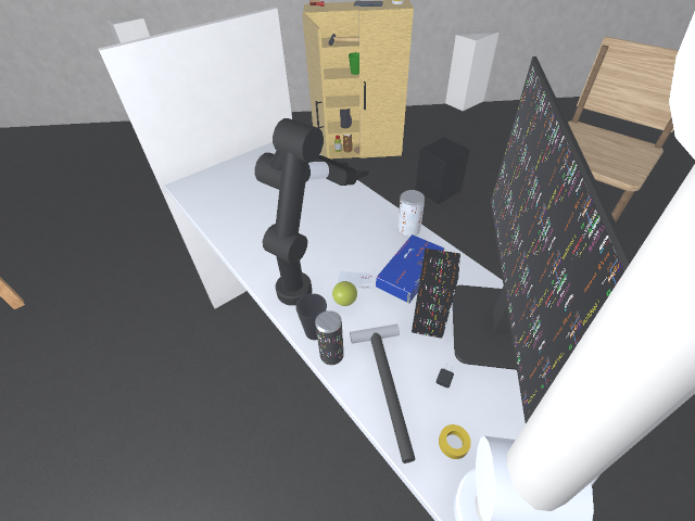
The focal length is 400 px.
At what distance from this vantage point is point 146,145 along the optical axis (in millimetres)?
1245

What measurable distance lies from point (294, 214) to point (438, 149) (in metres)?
1.597

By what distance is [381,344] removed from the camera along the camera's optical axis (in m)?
0.878

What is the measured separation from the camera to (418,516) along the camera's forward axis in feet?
4.134

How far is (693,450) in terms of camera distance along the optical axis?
4.495ft

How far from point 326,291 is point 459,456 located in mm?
478

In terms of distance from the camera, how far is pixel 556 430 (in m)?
0.387

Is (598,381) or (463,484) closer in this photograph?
(598,381)

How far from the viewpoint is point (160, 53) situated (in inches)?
44.43

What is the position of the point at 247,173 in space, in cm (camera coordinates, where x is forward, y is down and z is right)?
(139.2, -30.5, -35.0)

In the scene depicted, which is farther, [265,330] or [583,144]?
[583,144]

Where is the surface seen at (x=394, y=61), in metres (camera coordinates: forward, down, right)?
(2.251, -1.123, 0.266)

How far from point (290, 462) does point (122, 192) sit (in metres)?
1.992

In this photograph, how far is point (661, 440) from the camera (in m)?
1.397

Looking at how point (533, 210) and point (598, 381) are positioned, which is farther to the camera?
point (533, 210)

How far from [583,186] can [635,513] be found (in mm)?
1306

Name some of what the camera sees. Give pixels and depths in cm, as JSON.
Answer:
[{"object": "monitor", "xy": [541, 252], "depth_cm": 63.1}, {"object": "hammer", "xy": [388, 383], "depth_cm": 81.2}, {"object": "can", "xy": [329, 337], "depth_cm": 78.7}, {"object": "box", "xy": [436, 292], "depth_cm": 80.3}]

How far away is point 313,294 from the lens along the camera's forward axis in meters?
0.882
